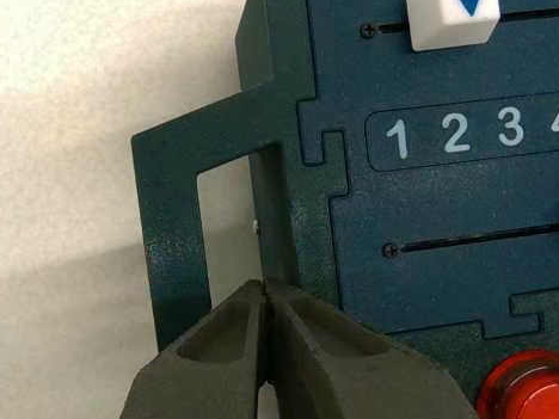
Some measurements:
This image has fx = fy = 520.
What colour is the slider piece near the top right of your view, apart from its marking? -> The slider piece is white.
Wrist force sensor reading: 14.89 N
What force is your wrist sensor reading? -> Your wrist force sensor reads 14.89 N.
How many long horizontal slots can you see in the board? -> There are two slots.
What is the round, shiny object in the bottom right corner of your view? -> A red button
Which one is less deep in the scene, pixel (13,97) or pixel (496,338)? -> pixel (496,338)
